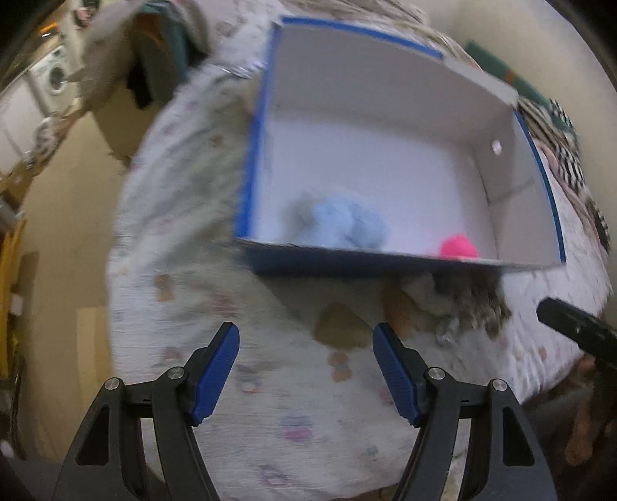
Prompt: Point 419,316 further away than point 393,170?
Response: No.

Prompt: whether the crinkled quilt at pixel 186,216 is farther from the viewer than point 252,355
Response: Yes.

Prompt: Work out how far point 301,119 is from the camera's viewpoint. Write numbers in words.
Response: Ten inches.

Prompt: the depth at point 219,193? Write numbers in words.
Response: Nine inches.

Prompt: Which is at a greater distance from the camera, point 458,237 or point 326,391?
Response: Point 458,237.

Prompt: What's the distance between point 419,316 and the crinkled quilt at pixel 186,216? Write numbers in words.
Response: Ten inches.

